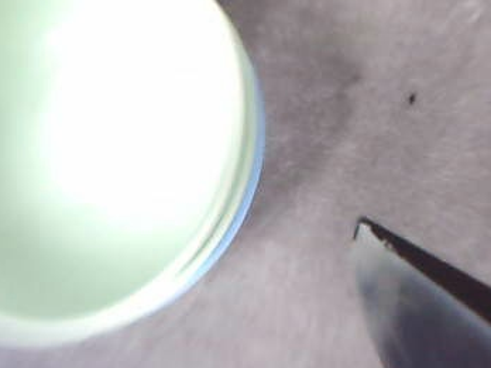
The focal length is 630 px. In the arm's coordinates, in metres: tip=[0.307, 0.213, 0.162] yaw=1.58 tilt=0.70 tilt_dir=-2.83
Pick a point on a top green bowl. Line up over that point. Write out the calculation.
Top green bowl: at (75, 127)
Where the gripper would land: (244, 269)
Gap right in the picture ≈ -0.075 m
Gap up in the picture ≈ 0.064 m
Picture right, in the arm's axes = (cos(yaw), sin(yaw)) = (cos(1.58), sin(1.58)) = (-0.009, 1.000)
Picture up, in the arm's axes = (-sin(yaw), cos(yaw)) = (-1.000, -0.009)
Move = gap right × picture right + gap up × picture up = -0.075 × (-0.009, 1.000) + 0.064 × (-1.000, -0.009) = (-0.063, -0.076) m
New position = tip + move = (0.307, 0.213) + (-0.063, -0.076) = (0.244, 0.137) m
Distance to move = √((-0.063)² + (-0.076)²) = 0.099 m
Lined up before moving (within 0.02 m)? 0.099 ≥ 0.02, so no
